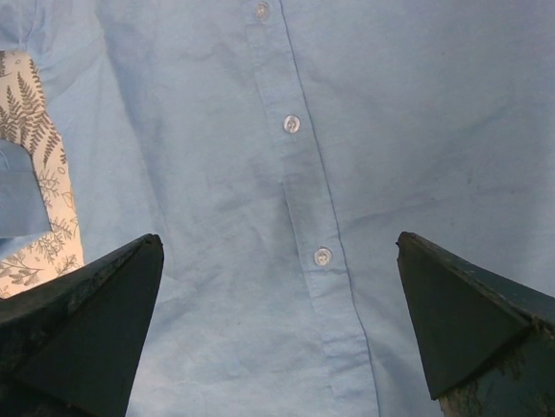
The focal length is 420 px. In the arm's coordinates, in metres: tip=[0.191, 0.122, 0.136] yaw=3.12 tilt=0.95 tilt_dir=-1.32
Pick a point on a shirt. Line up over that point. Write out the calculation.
Shirt: at (309, 105)
Spot straight below the gripper: (351, 222)
Gap right in the picture ≈ -0.028 m
Gap up in the picture ≈ 0.078 m
Picture right, in the arm's axes = (cos(yaw), sin(yaw)) = (cos(3.12), sin(3.12)) = (-1.000, 0.022)
Picture up, in the arm's axes = (-sin(yaw), cos(yaw)) = (-0.022, -1.000)
Move = gap right × picture right + gap up × picture up = -0.028 × (-1.000, 0.022) + 0.078 × (-0.022, -1.000) = (0.026, -0.079) m
Goal = tip + move = (0.191, 0.122) + (0.026, -0.079) = (0.217, 0.043) m
Length of the move = √(0.026² + (-0.079)²) = 0.083 m
Already lined up (within 0.02 m)? 0.083 ≥ 0.02, so no
